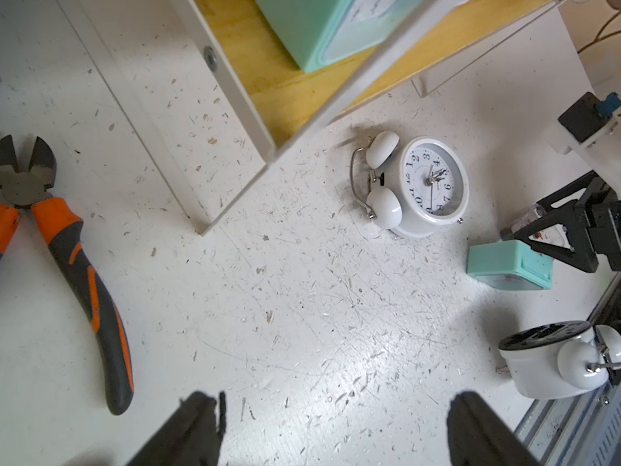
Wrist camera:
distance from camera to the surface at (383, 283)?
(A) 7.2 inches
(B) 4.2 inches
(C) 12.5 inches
C
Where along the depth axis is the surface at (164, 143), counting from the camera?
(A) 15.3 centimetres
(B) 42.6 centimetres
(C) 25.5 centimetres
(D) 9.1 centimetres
C
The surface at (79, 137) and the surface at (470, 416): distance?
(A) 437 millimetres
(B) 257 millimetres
B
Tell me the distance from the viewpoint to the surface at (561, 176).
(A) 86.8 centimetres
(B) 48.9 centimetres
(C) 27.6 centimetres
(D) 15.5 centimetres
B
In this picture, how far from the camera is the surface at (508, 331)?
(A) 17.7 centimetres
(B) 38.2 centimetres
B
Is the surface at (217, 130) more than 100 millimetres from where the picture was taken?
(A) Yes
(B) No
A
